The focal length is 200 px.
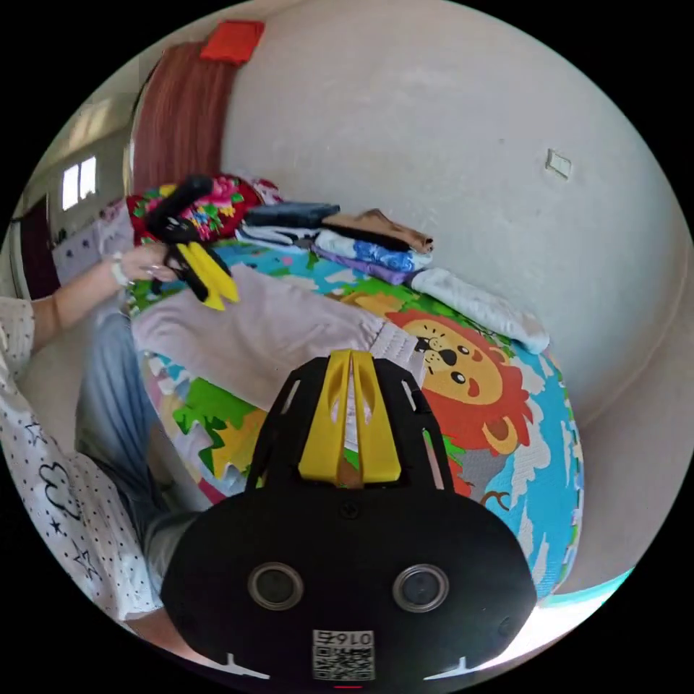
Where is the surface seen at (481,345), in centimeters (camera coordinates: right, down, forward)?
(35.6, -1.7, 47.7)

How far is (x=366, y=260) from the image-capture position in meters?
0.651

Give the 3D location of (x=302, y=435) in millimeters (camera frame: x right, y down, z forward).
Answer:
(-17, 30, 69)

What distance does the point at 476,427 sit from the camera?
28.8 cm

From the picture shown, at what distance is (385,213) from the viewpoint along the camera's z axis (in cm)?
85.3

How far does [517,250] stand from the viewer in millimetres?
628

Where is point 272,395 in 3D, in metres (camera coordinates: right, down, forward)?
(-0.106, 0.058, 0.263)

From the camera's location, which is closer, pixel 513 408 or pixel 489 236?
pixel 513 408

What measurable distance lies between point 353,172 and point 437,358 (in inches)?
39.61

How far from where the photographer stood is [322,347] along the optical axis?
322mm

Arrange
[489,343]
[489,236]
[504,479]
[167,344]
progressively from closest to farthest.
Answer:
[504,479]
[167,344]
[489,343]
[489,236]

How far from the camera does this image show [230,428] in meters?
0.234

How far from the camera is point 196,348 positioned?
298 mm

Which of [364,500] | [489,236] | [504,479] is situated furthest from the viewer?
[489,236]

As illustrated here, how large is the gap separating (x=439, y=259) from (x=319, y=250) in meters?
0.562

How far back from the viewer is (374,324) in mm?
360

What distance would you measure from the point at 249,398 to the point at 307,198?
3.957 feet

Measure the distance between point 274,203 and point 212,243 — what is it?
1.470ft

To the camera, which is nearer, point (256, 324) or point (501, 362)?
point (256, 324)

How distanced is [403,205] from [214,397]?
40.43 inches

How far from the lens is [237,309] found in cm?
38.1

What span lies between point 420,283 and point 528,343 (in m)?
0.398
